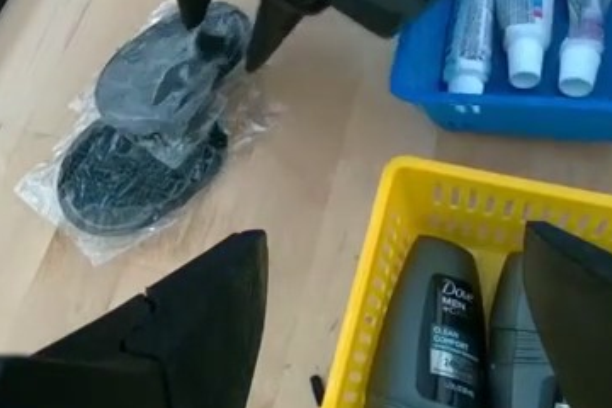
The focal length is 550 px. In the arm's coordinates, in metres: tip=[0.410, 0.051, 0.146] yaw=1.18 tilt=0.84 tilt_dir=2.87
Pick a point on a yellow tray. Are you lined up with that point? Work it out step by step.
Yellow tray: pixel (466, 206)
Going straight down, the gripper lands at: (407, 330)
Offset right in the image ≈ 0.027 m
Offset up in the image ≈ 0.048 m
Image right, in the arm's axes = (cos(yaw), sin(yaw)) = (cos(1.18), sin(1.18)) = (0.381, 0.925)
Image up, in the arm's axes = (-sin(yaw), cos(yaw)) = (-0.925, 0.381)
Move = offset right · image right + offset up · image up = 0.027 · (0.381, 0.925) + 0.048 · (-0.925, 0.381) = (-0.034, 0.043) m
New position = tip + move = (0.410, 0.051) + (-0.034, 0.043) = (0.376, 0.094) m
Length of the move = √((-0.034)² + 0.043²) = 0.055 m
Lined up (within 0.02 m)? 0.055 ≥ 0.02, so no
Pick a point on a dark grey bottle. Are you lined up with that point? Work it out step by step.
Dark grey bottle: pixel (425, 405)
Going straight down, the gripper lands at: (407, 330)
Offset right in the image ≈ 0.005 m
Offset up in the image ≈ -0.026 m
Image right, in the arm's axes = (cos(yaw), sin(yaw)) = (cos(1.18), sin(1.18)) = (0.381, 0.925)
Image up, in the arm's axes = (-sin(yaw), cos(yaw)) = (-0.925, 0.381)
Move = offset right · image right + offset up · image up = 0.005 · (0.381, 0.925) + (-0.026) · (-0.925, 0.381) = (0.026, -0.005) m
New position = tip + move = (0.410, 0.051) + (0.026, -0.005) = (0.436, 0.046) m
Length of the move = √(0.026² + (-0.005)²) = 0.026 m
Lined up (within 0.02 m)? 0.026 ≥ 0.02, so no
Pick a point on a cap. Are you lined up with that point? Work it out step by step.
Cap: pixel (580, 55)
Going straight down, the gripper lands at: (407, 330)
Offset right in the image ≈ 0.089 m
Offset up in the image ≈ 0.125 m
Image right, in the arm's axes = (cos(yaw), sin(yaw)) = (cos(1.18), sin(1.18)) = (0.381, 0.925)
Image up, in the arm's axes = (-sin(yaw), cos(yaw)) = (-0.925, 0.381)
Move = offset right · image right + offset up · image up = 0.089 · (0.381, 0.925) + 0.125 · (-0.925, 0.381) = (-0.082, 0.130) m
New position = tip + move = (0.410, 0.051) + (-0.082, 0.130) = (0.328, 0.181) m
Length of the move = √((-0.082)² + 0.130²) = 0.154 m
Lined up (within 0.02 m)? 0.154 ≥ 0.02, so no
